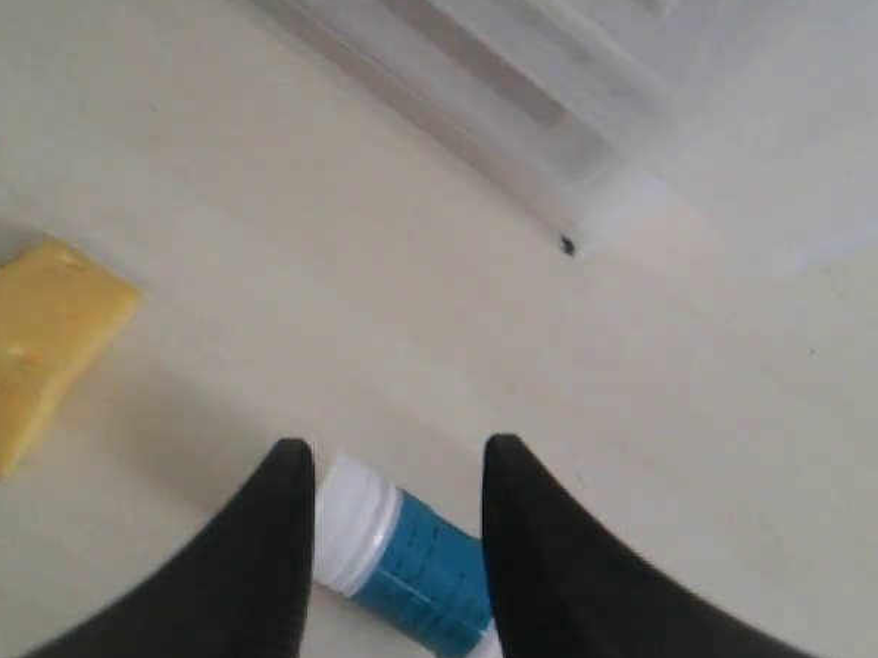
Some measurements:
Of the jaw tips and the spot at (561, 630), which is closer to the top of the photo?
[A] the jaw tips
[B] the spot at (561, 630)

A

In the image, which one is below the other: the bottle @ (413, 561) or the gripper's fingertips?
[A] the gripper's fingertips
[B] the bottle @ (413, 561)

B

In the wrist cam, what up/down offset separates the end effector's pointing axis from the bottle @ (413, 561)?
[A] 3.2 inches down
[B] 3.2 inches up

A

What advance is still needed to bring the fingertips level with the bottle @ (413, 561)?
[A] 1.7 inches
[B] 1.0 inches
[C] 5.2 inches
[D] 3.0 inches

D

